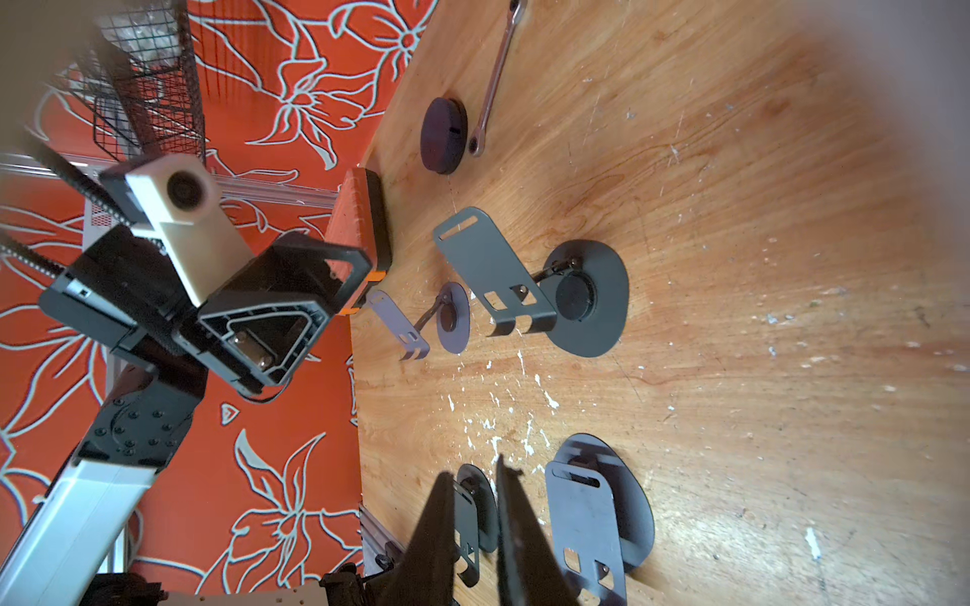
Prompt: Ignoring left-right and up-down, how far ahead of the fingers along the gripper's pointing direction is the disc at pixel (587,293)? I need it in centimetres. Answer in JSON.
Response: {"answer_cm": 16.4}

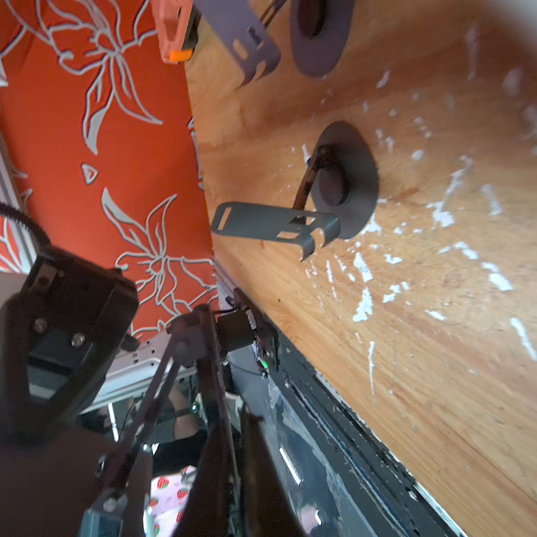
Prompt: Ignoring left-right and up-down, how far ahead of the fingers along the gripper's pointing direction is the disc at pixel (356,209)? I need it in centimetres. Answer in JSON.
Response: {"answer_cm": 16.3}

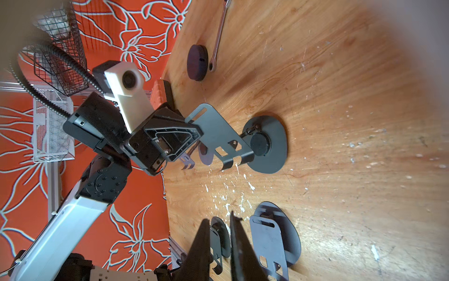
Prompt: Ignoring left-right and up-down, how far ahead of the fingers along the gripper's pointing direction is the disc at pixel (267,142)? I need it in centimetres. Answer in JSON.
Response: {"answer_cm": 15.1}

